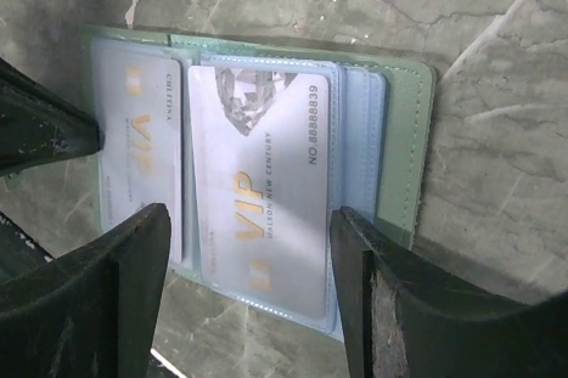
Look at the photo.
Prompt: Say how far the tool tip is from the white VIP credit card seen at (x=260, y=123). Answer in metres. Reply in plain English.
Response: roughly 0.031 meters

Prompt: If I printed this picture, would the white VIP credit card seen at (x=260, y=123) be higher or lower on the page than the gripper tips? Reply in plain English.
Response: In the picture, the white VIP credit card seen at (x=260, y=123) appears higher than the gripper tips.

